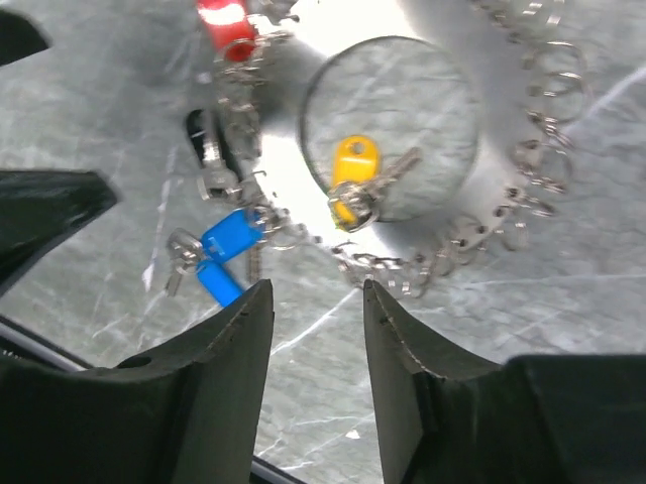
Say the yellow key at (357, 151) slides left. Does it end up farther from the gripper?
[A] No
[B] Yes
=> [A]
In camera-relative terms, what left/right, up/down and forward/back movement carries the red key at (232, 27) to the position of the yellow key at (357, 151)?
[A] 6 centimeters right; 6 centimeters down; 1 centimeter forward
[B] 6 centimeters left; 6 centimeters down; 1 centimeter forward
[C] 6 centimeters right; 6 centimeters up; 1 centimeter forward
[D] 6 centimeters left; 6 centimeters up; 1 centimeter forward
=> [A]
